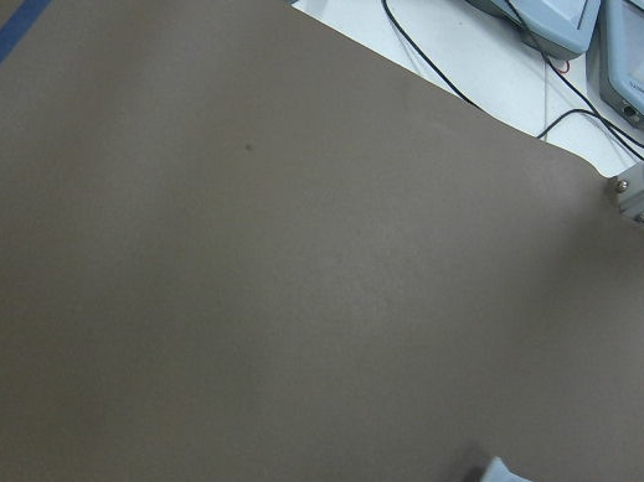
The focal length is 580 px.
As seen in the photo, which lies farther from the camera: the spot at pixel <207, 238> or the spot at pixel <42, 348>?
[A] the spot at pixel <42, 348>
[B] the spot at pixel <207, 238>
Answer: B
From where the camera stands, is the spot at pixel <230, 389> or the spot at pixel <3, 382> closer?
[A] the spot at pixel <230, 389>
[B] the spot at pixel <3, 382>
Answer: B
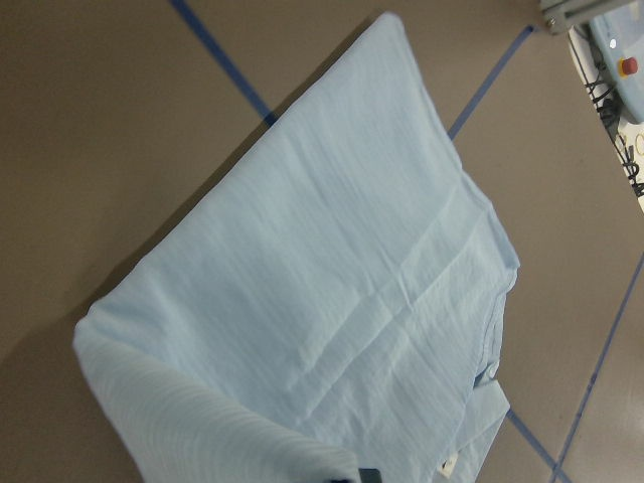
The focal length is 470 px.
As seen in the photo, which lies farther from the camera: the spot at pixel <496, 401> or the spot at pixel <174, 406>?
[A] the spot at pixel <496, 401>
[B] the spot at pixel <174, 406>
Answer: A
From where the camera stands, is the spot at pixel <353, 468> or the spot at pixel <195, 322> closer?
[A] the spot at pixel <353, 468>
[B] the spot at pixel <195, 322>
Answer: A
